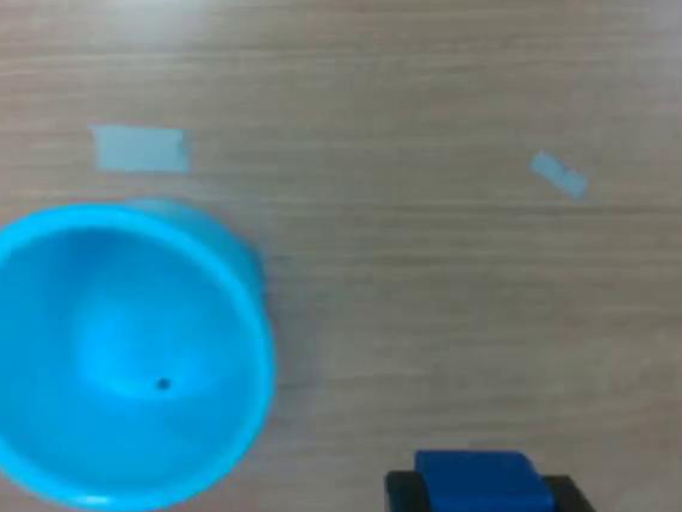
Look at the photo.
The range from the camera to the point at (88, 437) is 10.4in.
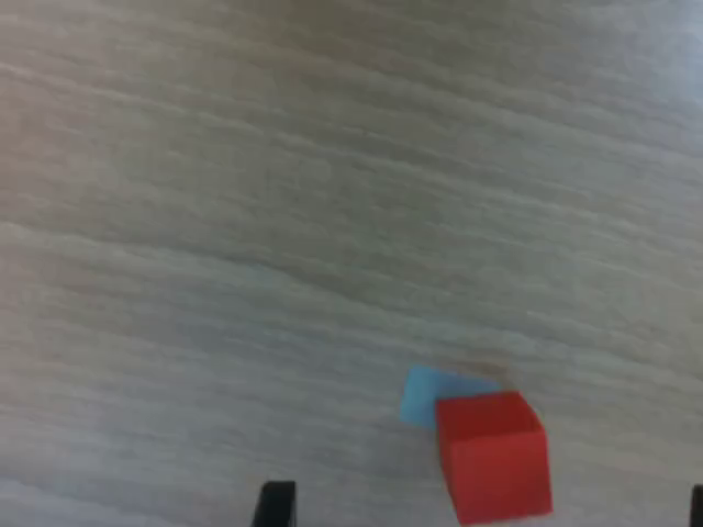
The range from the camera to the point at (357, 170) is 7.1in.
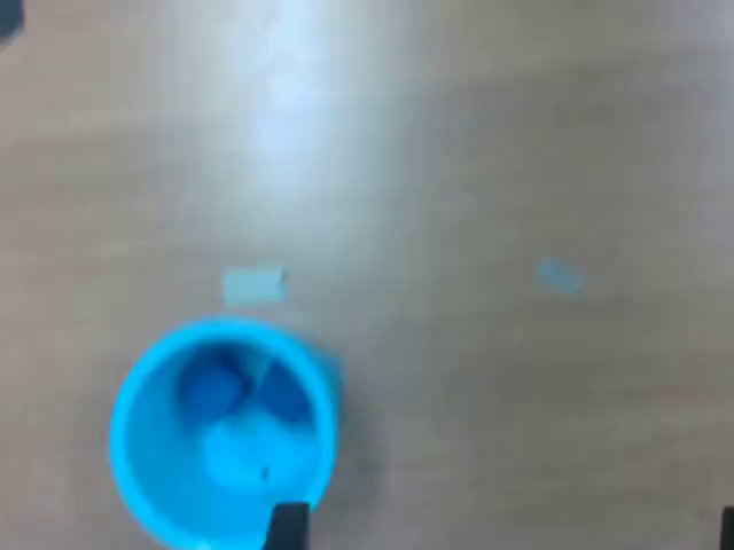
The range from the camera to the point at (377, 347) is 14.5in.
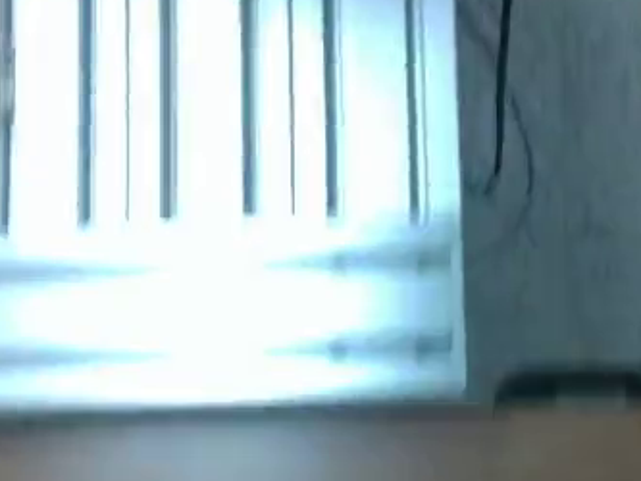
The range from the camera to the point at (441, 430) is 18.3in.
